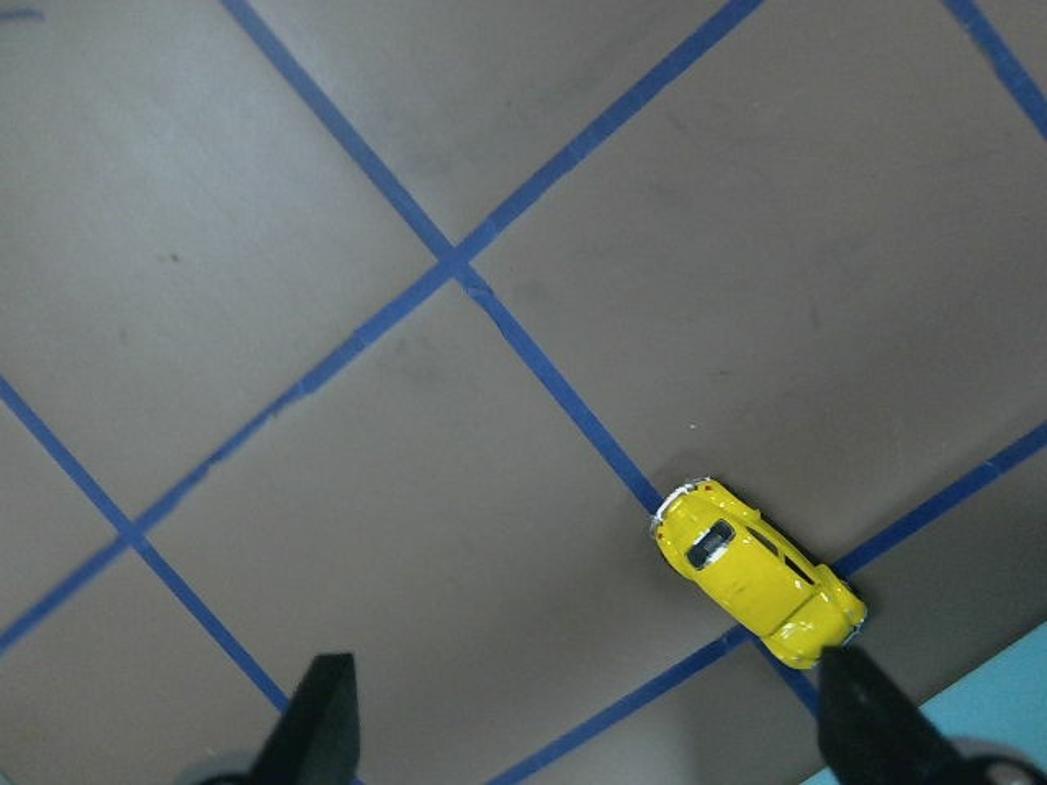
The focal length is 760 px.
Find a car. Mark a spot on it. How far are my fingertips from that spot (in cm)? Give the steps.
Where the fingertips would meet: pixel (582, 666), depth ~ 16.0 cm
Car: pixel (794, 604), depth ~ 35.0 cm
Ahead = object depth - fingertip depth = 35.0 - 16.0 = 19.0 cm
Right of the fingertips ~ 11.1 cm
Down from the fingertips ~ 4.0 cm
Distance = sqrt(ahead**2 + right**2 + down**2) = sqrt(19.0**2 + 11.1**2 + 4.0**2) = 22.4 cm
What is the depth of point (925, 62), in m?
0.33
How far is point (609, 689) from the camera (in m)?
0.41
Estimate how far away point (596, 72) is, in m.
0.35
